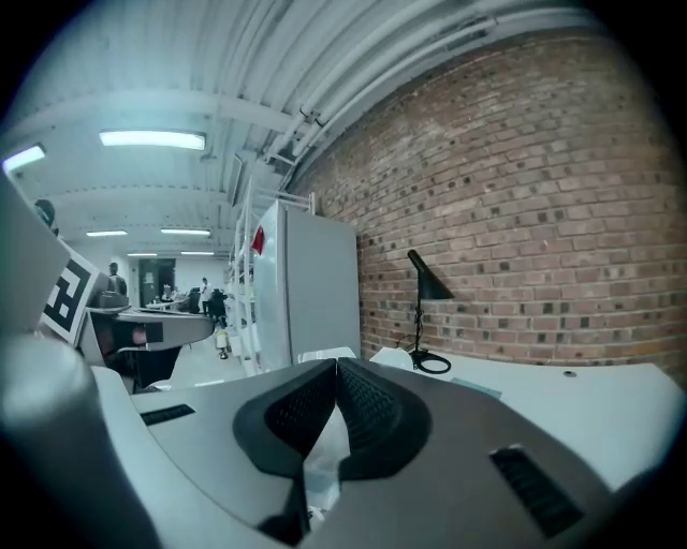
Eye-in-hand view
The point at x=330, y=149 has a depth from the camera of 138 centimeters.
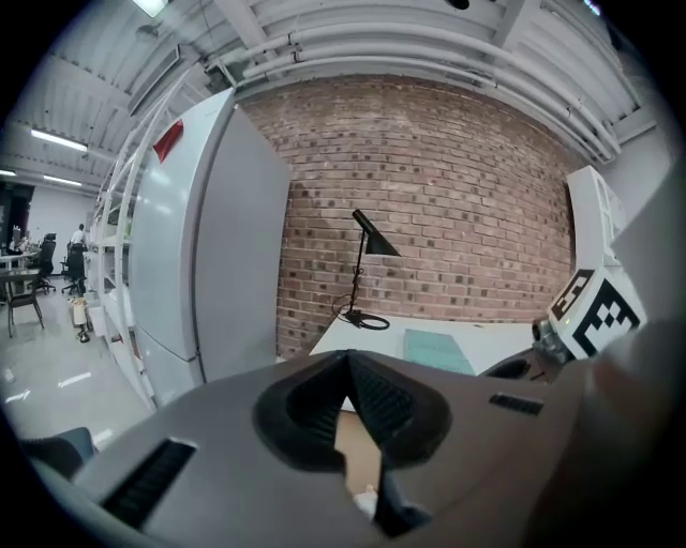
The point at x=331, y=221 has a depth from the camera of 85 centimeters.
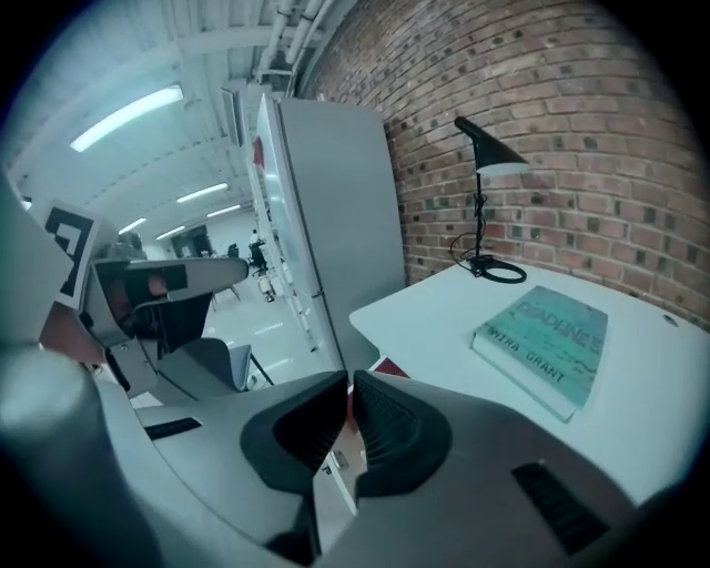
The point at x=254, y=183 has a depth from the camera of 85 centimeters.
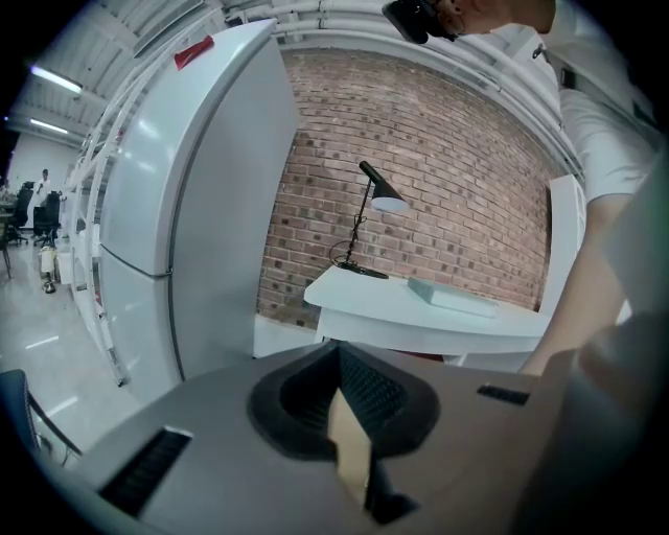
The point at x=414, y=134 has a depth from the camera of 72 centimeters.
